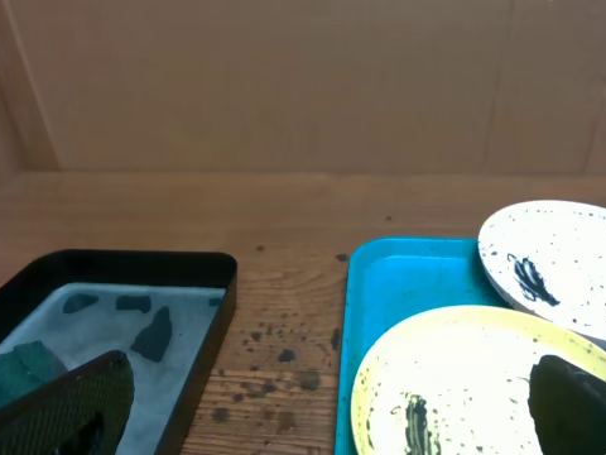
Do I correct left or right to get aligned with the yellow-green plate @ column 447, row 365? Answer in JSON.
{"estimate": "right"}
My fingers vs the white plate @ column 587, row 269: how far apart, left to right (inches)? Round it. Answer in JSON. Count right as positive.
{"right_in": 9}
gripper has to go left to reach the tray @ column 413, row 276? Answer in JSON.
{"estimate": false}
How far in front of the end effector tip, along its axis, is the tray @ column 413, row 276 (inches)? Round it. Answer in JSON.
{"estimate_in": 10}
